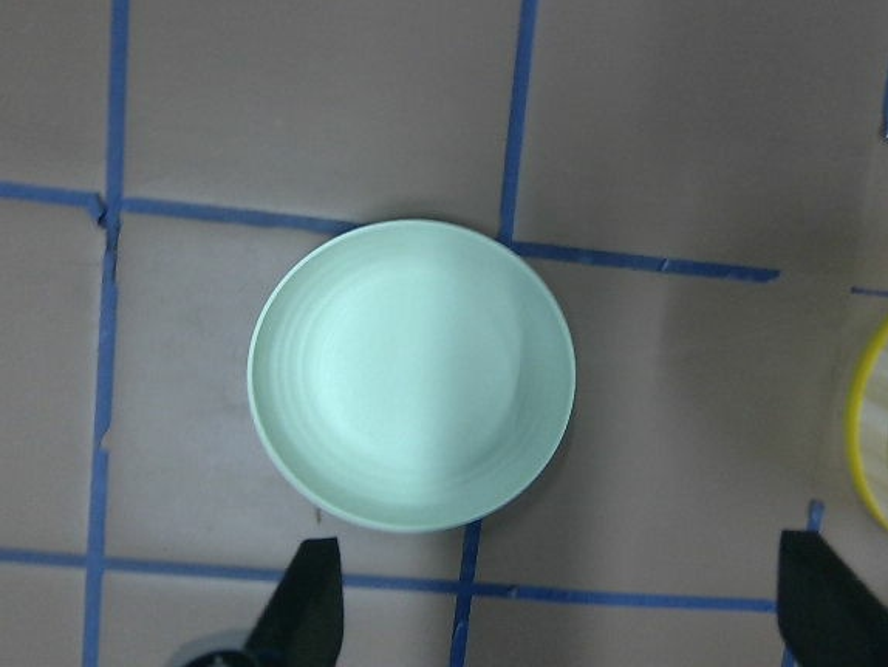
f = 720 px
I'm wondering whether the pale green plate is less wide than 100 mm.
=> No
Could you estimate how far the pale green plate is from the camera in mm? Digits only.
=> 477
